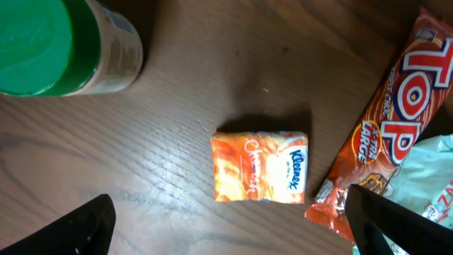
Am I closer to the orange Kleenex tissue pack or to the pale packet?
Answer:
The orange Kleenex tissue pack is the nearer one.
Determine the left-right offset of the red TOP candy bar from the fingertips.
Answer:
Estimate: 0.117 meters to the right.
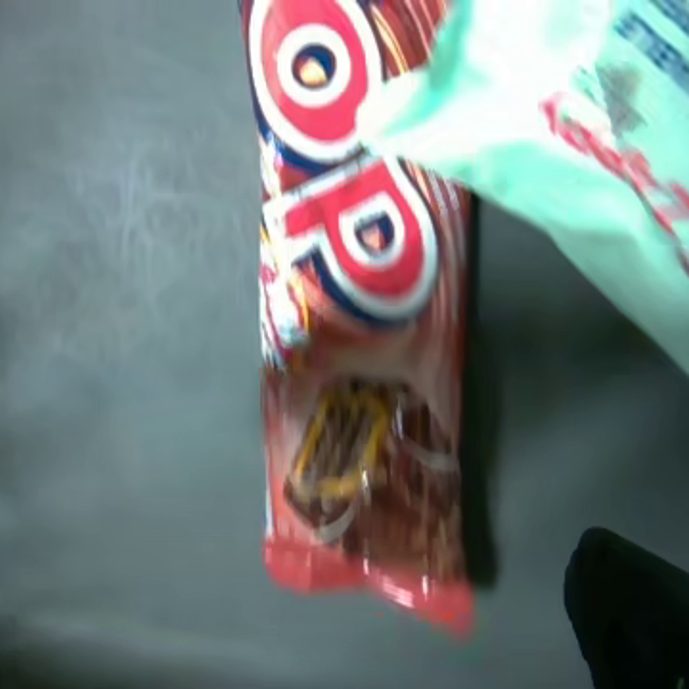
Am I closer to the pale green packet at [686, 173] or to the red snack packet at [368, 345]?
Answer:
The red snack packet is the nearer one.
